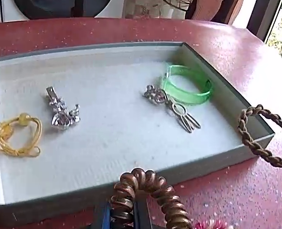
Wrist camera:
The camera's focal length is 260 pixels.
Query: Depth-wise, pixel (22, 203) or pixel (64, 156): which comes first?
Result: pixel (22, 203)
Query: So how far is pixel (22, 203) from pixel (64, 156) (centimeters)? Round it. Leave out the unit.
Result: 8
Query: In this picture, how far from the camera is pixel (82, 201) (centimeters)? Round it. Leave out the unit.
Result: 19
